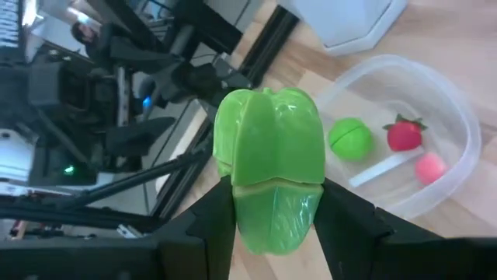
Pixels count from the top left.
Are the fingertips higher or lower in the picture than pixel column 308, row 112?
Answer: In the picture, the fingertips appear lower than pixel column 308, row 112.
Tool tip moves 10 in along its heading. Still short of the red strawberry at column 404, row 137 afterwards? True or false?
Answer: False
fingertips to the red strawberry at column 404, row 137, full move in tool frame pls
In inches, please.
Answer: The gripper should go 5.7 in to the right, 1.2 in down and 5.6 in forward.
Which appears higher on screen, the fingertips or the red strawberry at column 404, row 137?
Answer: The red strawberry at column 404, row 137 is higher in the picture.
